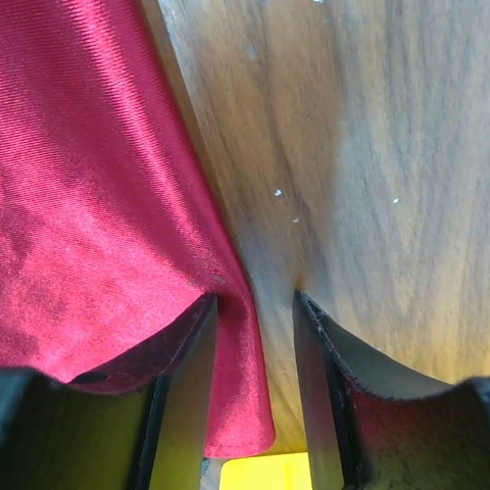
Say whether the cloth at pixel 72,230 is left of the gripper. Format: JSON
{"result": true}
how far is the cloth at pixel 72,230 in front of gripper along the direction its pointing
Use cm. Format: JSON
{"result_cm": 0.6}
